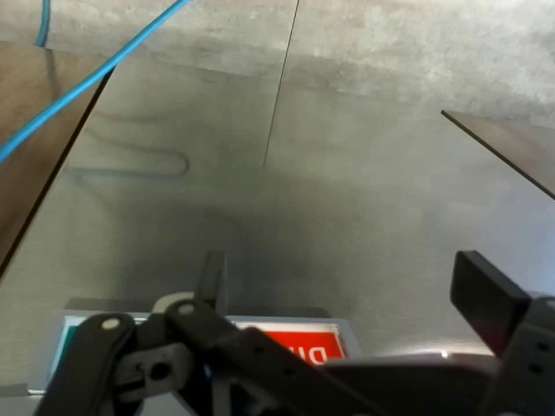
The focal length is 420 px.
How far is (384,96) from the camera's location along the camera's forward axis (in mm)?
905

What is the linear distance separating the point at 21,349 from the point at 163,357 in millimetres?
145

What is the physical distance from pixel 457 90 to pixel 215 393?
0.971 m

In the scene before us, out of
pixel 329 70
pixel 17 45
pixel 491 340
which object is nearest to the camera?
pixel 491 340

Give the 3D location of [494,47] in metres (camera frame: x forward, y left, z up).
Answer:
(0.889, -0.442, 0.330)

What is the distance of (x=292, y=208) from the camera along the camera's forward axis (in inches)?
15.39

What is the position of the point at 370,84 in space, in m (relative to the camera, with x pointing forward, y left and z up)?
(0.884, -0.190, 0.256)

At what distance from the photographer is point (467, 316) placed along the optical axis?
0.503 ft

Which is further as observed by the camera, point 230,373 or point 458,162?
point 458,162

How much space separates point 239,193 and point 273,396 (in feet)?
1.042

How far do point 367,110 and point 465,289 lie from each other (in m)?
0.612

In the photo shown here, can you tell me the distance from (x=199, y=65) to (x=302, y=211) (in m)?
0.519

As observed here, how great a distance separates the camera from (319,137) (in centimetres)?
56.6

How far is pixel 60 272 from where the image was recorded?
10.29 inches

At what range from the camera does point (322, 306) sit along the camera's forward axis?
0.290 m

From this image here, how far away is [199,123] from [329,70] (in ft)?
1.399

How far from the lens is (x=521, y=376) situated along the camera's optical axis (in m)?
0.082

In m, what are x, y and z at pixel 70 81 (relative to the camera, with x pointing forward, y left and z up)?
(0.565, 0.279, 0.172)

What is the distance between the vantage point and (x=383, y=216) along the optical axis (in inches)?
16.46

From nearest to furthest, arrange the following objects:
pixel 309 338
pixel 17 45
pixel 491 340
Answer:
pixel 491 340 < pixel 309 338 < pixel 17 45

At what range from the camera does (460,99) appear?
94.5 centimetres

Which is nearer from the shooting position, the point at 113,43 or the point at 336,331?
the point at 336,331
